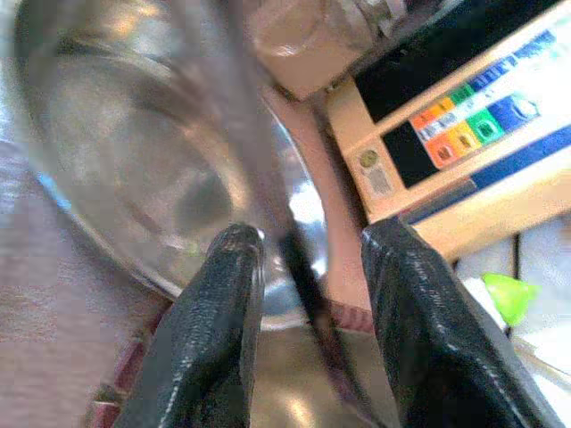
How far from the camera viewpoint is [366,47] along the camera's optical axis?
0.35 m

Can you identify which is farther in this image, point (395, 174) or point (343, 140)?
point (343, 140)

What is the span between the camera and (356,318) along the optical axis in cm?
28.4

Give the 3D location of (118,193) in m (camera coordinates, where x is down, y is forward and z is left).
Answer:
(-0.007, 0.149, 0.071)

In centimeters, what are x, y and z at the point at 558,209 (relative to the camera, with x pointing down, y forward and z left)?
(-0.1, 32.3, -24.7)

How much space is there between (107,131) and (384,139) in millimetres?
277

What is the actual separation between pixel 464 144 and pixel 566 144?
72 mm

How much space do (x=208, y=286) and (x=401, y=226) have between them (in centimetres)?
5.0

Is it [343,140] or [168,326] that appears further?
[343,140]

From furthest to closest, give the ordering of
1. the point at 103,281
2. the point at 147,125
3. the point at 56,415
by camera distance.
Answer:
the point at 147,125
the point at 103,281
the point at 56,415

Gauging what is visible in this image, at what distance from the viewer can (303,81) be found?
371mm

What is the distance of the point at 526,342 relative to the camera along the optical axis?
0.38 m

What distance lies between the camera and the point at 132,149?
6.68 inches

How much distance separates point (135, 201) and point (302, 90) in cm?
26.9

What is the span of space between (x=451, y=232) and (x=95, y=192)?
289mm

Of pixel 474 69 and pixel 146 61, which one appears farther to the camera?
pixel 474 69

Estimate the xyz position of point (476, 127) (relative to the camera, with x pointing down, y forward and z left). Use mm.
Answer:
(-74, 315, -168)

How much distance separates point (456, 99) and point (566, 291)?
0.24 metres

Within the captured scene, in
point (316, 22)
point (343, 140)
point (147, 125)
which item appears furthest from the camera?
point (343, 140)

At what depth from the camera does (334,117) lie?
421mm

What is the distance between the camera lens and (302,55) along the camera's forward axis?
346 mm

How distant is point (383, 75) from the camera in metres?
0.40

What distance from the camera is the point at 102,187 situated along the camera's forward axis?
14.4 cm
